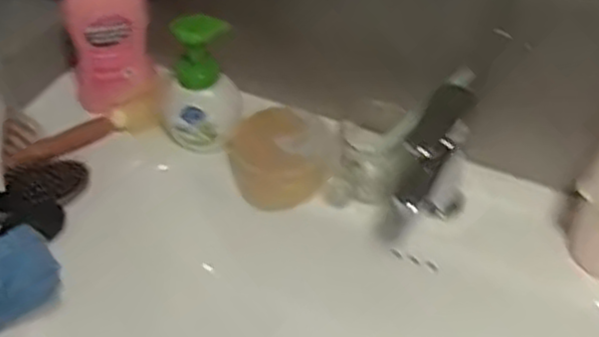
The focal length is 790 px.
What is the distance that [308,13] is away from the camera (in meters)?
0.95

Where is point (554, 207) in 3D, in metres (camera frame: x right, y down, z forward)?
(0.264, 0.039, 0.812)

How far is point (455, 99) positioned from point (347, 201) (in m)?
0.17

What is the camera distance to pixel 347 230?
856 mm

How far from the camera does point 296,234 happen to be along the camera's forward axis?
869mm

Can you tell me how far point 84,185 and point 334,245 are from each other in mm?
276

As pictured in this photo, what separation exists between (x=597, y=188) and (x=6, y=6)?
0.70 metres

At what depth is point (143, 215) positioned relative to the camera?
86.6cm

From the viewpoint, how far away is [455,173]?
82.7cm

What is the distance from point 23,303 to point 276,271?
0.27 metres

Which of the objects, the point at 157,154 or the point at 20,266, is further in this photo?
the point at 157,154

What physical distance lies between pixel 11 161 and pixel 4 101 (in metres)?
0.09

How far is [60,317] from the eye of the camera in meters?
0.82

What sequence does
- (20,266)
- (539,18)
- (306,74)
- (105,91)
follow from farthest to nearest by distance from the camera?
1. (306,74)
2. (105,91)
3. (539,18)
4. (20,266)

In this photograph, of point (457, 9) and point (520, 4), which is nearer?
point (520, 4)

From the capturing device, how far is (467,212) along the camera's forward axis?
833 mm

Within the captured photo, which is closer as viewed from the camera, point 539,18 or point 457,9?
point 539,18

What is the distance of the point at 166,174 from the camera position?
2.874 ft

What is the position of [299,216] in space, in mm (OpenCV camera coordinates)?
(1, 51, 867)

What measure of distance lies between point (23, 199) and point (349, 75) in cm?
45.6

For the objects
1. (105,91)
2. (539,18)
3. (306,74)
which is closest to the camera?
(539,18)

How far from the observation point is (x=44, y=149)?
0.86 meters

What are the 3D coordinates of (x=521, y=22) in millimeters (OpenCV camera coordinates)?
(237, -156, 825)
